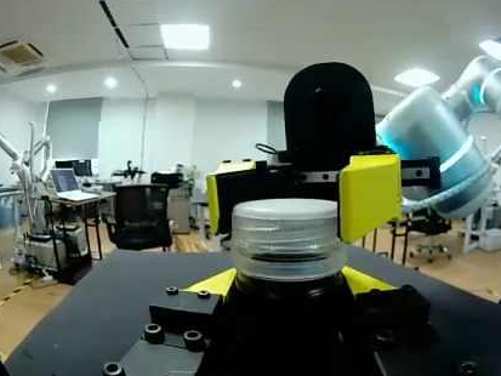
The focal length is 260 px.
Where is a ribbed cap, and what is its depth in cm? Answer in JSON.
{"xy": [288, 237], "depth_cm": 8.4}
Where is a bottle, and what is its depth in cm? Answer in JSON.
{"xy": [288, 354], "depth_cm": 7.4}
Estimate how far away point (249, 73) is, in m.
2.84
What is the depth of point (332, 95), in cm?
19.9
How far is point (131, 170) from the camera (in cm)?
269.9
